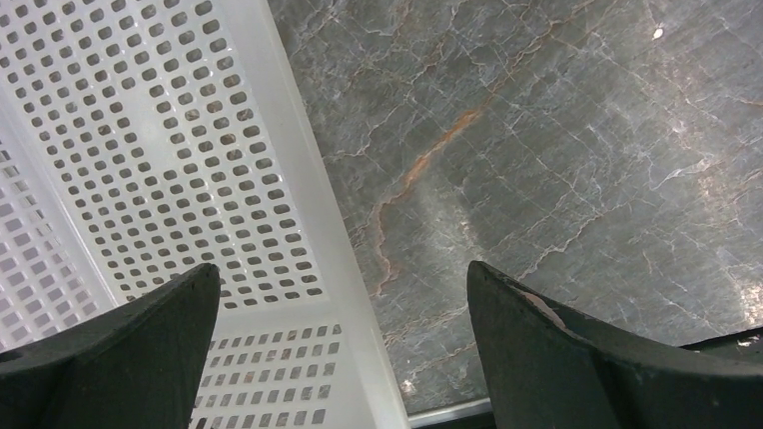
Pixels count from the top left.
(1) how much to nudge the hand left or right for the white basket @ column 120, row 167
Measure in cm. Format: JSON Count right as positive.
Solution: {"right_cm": -14.1}
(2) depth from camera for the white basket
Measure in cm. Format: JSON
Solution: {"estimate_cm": 27.2}
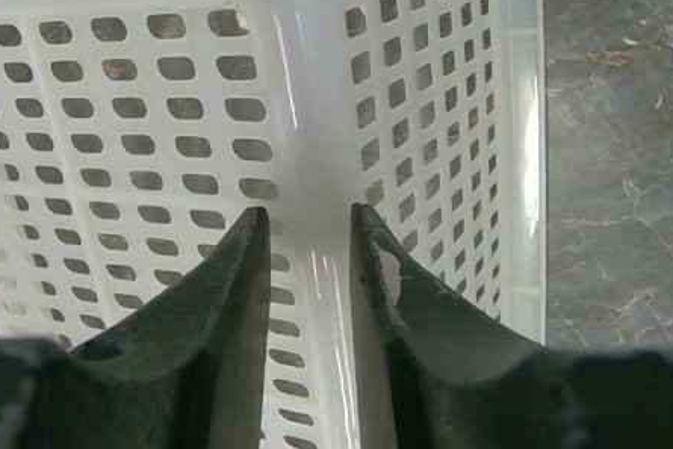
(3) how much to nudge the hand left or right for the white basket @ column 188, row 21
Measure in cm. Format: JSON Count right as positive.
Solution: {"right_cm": -2.5}
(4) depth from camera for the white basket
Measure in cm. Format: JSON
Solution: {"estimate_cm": 13.7}
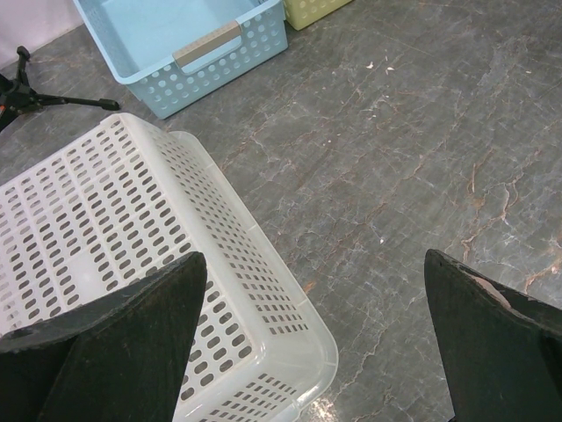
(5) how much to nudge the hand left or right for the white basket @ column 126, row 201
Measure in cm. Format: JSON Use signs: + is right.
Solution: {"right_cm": -15.9}
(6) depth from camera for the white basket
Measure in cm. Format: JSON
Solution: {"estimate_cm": 32.0}
